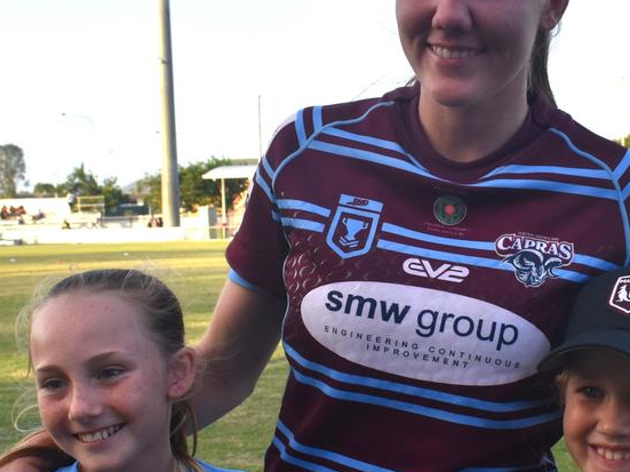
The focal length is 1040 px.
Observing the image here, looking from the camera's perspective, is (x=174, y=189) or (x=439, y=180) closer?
(x=439, y=180)

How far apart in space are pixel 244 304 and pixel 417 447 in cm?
57

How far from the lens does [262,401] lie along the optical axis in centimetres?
763

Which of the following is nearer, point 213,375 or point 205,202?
point 213,375

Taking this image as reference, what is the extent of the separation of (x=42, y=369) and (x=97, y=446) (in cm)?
17

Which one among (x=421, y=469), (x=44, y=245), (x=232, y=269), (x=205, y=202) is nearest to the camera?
(x=421, y=469)

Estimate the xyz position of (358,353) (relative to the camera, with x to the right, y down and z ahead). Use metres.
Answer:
(0.08, 0.20, 1.78)

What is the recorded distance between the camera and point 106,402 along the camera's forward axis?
1.91m

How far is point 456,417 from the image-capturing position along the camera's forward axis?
1.73 metres

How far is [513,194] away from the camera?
180cm

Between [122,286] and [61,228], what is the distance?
56324 millimetres

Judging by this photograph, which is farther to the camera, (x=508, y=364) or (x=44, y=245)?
(x=44, y=245)

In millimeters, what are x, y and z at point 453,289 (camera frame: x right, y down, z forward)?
(234, 91, 1741)

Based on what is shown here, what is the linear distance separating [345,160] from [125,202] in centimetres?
8011

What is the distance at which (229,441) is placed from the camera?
632cm

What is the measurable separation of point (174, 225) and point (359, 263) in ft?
153

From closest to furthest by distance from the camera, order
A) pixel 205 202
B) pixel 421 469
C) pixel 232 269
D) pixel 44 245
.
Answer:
pixel 421 469, pixel 232 269, pixel 44 245, pixel 205 202

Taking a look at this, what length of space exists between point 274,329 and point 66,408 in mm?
499

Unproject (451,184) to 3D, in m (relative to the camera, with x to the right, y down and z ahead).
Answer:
(0.24, -0.09, 1.80)

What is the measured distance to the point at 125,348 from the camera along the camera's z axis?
1959 mm

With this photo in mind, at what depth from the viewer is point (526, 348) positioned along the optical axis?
5.75 feet

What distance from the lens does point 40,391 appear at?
6.34 feet

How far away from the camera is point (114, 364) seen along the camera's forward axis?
6.38 feet
